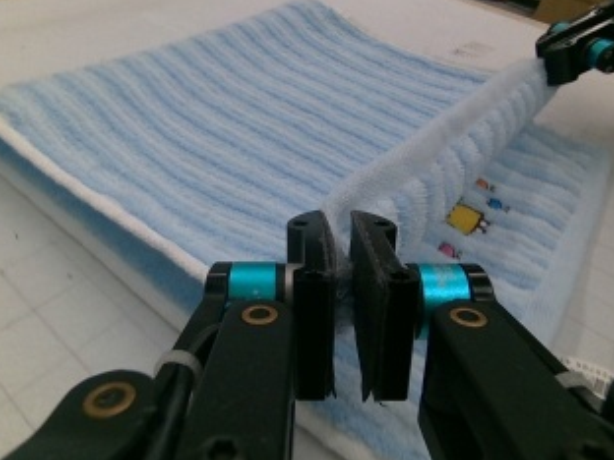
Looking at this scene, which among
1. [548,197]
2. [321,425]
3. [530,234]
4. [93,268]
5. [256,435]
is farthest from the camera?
[548,197]

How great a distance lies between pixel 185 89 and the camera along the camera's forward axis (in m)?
0.264

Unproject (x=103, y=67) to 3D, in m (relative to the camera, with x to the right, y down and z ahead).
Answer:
(-0.123, -0.098, 0.252)

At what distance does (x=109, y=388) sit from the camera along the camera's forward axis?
0.055m

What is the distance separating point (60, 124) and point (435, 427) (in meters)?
0.218

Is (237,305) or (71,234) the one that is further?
(71,234)

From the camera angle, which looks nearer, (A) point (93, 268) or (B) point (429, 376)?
(B) point (429, 376)

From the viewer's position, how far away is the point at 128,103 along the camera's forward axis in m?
0.240

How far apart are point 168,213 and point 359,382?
4.24 inches

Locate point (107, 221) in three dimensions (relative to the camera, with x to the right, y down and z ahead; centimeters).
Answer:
(-8.4, -0.4, 17.6)

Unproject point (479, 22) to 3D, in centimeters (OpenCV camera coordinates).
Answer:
(18.5, -22.4, 46.2)

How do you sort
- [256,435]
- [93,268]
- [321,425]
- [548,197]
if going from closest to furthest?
[256,435] < [321,425] < [93,268] < [548,197]

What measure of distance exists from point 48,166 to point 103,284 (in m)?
0.060

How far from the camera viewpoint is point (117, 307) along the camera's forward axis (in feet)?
0.488

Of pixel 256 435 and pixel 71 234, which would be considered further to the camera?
pixel 71 234

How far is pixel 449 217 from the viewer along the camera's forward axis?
0.698 feet

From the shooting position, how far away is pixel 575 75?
9.95 inches

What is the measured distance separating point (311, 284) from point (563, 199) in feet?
0.712

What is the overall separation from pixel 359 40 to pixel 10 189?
0.981 ft

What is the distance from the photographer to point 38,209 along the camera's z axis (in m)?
0.176

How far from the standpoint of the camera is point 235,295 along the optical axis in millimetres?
82

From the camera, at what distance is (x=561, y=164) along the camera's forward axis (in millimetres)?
269

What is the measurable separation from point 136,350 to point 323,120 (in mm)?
176
